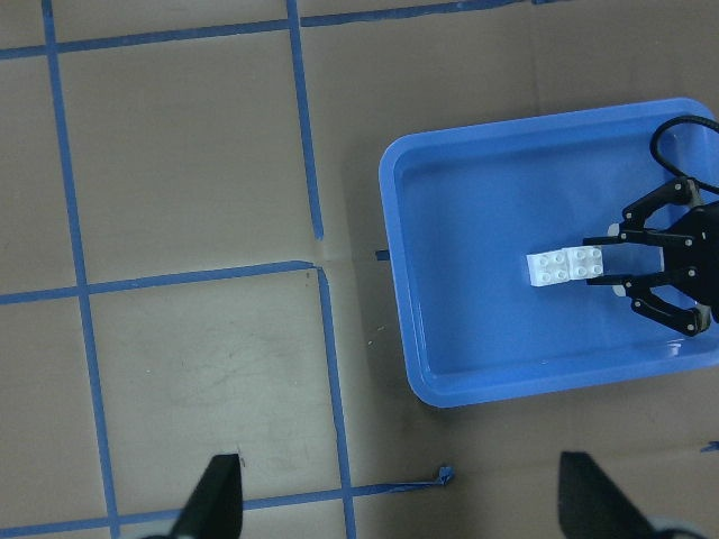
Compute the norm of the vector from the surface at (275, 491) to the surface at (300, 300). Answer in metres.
0.198 metres.
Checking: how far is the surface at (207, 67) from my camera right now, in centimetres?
51.4 centimetres.
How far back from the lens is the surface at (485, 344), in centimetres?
53.0 centimetres.
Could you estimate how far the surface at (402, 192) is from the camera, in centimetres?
52.0 centimetres.
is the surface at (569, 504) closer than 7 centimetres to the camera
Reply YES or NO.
NO.
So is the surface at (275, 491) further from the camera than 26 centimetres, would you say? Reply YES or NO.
YES.
